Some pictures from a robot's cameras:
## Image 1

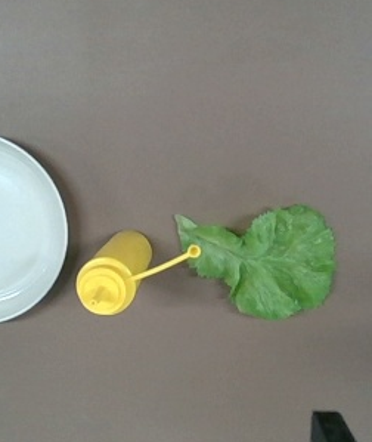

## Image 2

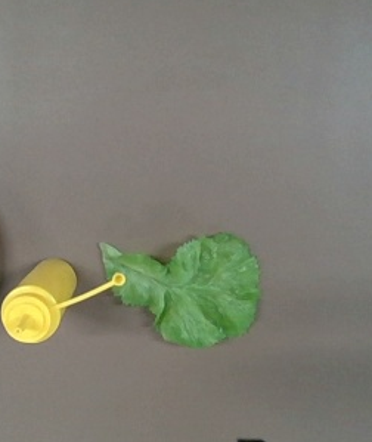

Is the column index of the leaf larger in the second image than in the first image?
No

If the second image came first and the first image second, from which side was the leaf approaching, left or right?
Left

